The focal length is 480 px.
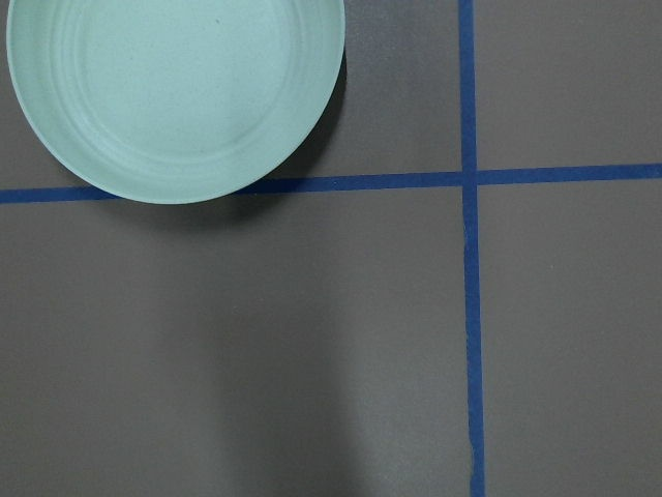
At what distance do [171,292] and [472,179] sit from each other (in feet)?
0.76

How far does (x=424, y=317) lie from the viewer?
1.109ft

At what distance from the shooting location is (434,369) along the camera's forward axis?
339mm

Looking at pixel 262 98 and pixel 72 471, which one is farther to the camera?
pixel 72 471

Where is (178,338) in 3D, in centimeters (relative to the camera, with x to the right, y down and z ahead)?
(-11.2, 6.7, 35.0)

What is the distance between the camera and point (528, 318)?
13.13 inches

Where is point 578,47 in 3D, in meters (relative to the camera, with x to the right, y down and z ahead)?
(0.170, -0.137, 0.326)

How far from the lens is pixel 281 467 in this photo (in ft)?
1.14

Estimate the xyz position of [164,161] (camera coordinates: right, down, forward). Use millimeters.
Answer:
(-117, -61, 337)

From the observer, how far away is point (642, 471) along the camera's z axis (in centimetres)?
33.2

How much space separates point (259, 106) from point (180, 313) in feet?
0.52

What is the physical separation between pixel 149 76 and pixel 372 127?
0.16 metres

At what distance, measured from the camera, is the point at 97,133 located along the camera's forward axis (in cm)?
33.3

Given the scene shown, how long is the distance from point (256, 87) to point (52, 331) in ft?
0.77

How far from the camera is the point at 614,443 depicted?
33.2 cm

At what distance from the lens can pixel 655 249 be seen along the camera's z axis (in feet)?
1.07

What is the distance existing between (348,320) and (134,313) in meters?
0.16

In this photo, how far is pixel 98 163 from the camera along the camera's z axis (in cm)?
32.5

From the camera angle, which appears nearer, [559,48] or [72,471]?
[559,48]

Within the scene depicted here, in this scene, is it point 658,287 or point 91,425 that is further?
point 91,425
